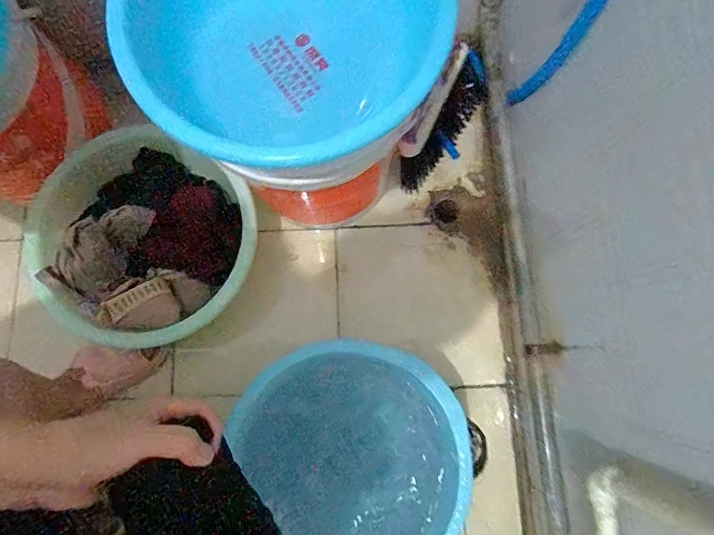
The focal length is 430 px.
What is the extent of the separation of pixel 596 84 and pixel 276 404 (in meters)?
0.632

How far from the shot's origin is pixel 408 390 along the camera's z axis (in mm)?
668

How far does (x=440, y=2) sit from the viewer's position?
53.9 centimetres

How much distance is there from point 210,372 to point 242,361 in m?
0.067

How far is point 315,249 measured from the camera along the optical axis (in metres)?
0.858

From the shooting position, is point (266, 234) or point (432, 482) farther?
point (266, 234)

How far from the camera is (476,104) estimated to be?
0.857 metres

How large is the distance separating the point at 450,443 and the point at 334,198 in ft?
1.526

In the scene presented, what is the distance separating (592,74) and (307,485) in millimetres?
707

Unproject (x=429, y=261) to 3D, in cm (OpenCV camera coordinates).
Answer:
(14.2, -1.2, 84.3)

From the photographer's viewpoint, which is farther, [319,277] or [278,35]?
[319,277]

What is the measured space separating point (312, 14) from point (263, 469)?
2.067 ft

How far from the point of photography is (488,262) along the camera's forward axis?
807mm

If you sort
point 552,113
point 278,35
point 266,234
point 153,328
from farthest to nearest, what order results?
point 266,234
point 153,328
point 552,113
point 278,35

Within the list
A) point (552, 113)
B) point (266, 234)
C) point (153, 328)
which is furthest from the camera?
point (266, 234)

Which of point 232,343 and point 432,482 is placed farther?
point 232,343

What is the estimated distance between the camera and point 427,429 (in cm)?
66.6

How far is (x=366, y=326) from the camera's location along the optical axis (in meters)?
0.878

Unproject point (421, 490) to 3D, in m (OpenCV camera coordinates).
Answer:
(0.096, 0.333, 0.645)

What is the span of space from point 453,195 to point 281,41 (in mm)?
440

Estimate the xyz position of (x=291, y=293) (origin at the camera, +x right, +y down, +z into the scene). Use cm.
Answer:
(-13.4, 5.2, 88.4)

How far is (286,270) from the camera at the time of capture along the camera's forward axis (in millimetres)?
868

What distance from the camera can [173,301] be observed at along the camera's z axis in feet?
2.294
